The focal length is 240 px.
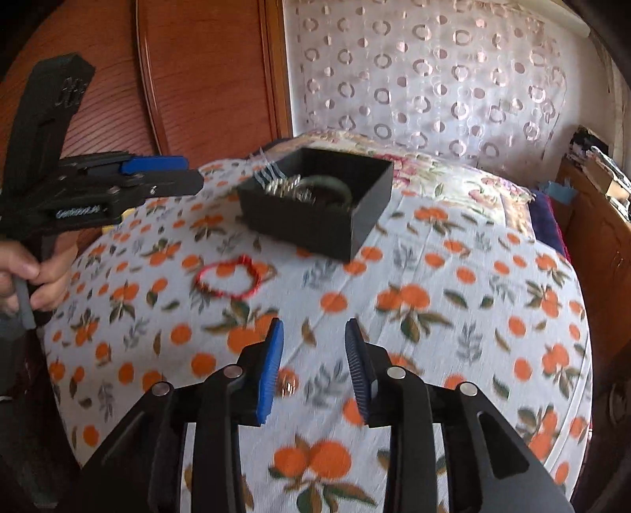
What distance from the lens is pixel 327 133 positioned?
1285 mm

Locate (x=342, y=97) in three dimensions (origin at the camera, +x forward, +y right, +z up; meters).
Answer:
(1.734, 0.238, 1.465)

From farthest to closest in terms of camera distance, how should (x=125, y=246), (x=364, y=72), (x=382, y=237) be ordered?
(x=364, y=72) > (x=125, y=246) > (x=382, y=237)

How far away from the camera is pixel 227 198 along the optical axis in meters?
0.33

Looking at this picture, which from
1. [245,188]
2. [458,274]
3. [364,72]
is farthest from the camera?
[364,72]

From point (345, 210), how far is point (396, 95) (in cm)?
197.7

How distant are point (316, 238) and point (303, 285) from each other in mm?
43

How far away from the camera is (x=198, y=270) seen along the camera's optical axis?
22.4 centimetres

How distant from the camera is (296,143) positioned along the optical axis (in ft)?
3.83

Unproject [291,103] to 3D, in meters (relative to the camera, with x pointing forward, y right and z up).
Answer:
(1.975, -0.229, 1.578)

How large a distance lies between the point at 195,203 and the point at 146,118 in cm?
70.6

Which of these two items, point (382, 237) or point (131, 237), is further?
point (131, 237)

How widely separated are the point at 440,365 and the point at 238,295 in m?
0.17

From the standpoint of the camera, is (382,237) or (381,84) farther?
(381,84)

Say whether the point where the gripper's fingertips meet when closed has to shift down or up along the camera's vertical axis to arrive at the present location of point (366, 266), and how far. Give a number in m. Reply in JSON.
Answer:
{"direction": "up", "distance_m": 0.036}

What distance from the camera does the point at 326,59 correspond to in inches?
59.82

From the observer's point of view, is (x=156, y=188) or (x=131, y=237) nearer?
(x=156, y=188)

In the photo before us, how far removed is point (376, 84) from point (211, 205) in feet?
6.39

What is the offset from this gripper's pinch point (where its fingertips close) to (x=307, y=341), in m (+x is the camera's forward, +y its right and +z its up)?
(0.037, -0.006, -0.016)

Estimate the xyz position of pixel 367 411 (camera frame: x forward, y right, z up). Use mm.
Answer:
(69, 18, -48)

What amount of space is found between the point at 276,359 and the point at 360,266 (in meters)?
0.14

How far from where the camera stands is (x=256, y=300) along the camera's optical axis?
7.68 inches

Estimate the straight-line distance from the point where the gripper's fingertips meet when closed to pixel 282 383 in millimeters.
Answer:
48

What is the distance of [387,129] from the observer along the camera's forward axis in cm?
175.7

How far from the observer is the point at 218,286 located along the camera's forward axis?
20.8 cm

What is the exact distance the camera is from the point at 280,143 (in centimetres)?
118.5

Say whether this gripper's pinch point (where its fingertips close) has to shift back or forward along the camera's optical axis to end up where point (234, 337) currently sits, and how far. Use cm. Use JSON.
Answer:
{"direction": "forward", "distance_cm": 4.2}
